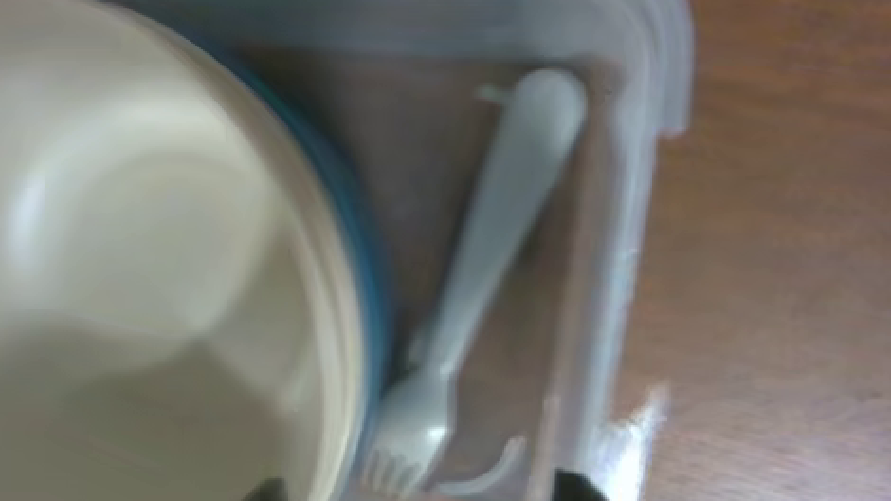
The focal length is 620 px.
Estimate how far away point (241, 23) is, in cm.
21.3
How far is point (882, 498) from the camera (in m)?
0.19
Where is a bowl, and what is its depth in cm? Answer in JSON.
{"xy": [82, 312], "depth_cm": 22.2}
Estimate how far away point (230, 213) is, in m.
0.20
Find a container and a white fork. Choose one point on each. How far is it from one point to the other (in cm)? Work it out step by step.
Container: pixel (381, 31), depth ≈ 20.0 cm
White fork: pixel (546, 105), depth ≈ 18.7 cm
Difference across the image ≈ 5.8 cm
Depth difference = 20.0 − 18.7 = 1.3 cm
Straight-line distance = √(difference across the image² + depth difference²) = √(5.8² + 1.3²) = 5.9 cm
